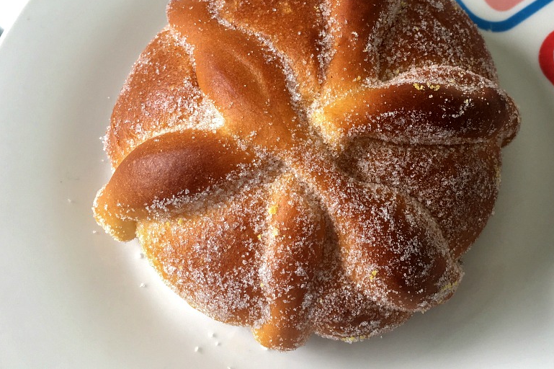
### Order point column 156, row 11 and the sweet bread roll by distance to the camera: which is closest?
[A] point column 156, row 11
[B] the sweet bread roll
B

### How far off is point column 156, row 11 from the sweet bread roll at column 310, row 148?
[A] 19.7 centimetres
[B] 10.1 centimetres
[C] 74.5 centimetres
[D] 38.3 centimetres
B

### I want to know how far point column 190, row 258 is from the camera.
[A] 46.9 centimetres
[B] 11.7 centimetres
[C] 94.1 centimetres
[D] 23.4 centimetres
D

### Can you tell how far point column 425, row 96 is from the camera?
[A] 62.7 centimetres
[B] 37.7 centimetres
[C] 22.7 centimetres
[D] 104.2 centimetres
C

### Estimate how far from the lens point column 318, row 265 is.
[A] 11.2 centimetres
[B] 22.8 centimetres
B

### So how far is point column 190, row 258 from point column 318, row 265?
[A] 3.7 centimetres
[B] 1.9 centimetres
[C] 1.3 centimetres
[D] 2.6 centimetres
A

